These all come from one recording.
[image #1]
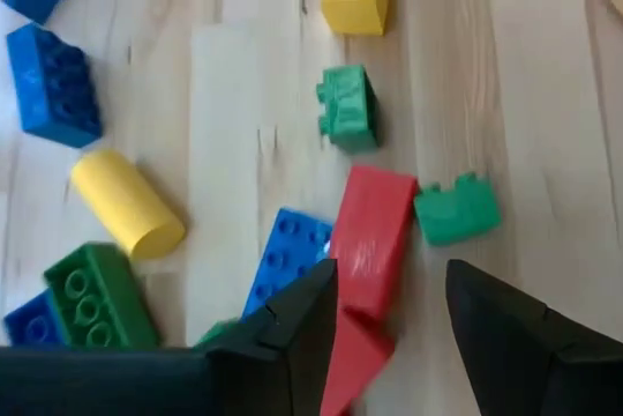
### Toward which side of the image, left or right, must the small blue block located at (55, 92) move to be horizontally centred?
right

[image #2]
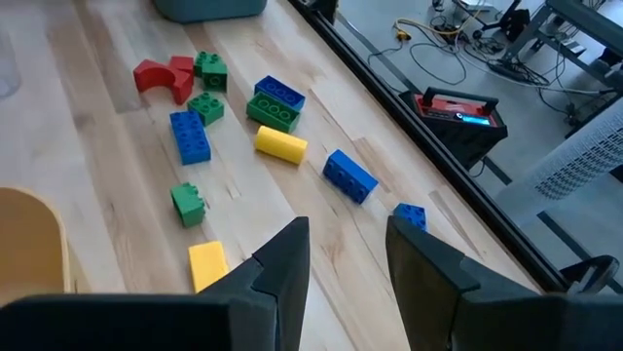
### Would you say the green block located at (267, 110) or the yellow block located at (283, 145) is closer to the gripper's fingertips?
yellow block

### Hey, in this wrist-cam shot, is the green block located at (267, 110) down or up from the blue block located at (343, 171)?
up

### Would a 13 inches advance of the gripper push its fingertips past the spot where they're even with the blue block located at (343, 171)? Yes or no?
Yes.

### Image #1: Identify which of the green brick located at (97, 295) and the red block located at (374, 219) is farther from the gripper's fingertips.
green brick

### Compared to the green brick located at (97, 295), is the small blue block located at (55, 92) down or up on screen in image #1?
up

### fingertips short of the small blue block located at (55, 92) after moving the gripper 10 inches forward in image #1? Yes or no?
No.

